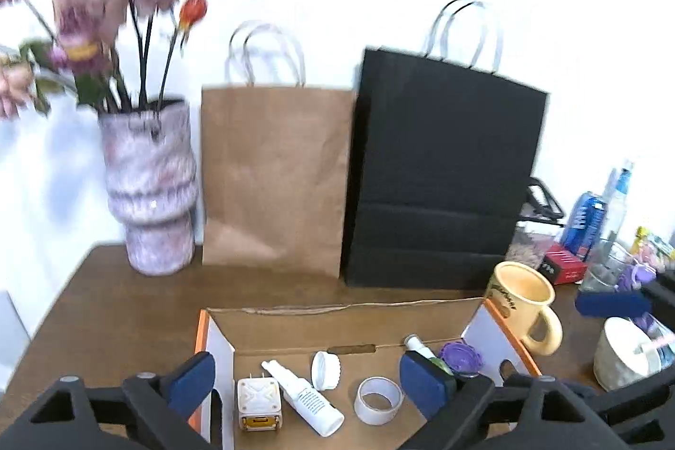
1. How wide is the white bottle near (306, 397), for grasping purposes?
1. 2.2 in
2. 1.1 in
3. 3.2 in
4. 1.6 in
2
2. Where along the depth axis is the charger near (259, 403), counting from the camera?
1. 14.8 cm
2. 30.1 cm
2
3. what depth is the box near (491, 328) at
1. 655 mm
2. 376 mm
2
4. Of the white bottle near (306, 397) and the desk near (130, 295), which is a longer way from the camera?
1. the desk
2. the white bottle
1
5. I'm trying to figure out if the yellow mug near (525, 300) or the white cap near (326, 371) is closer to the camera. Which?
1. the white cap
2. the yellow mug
1
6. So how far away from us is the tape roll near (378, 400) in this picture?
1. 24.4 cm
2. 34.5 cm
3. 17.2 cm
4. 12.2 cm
2
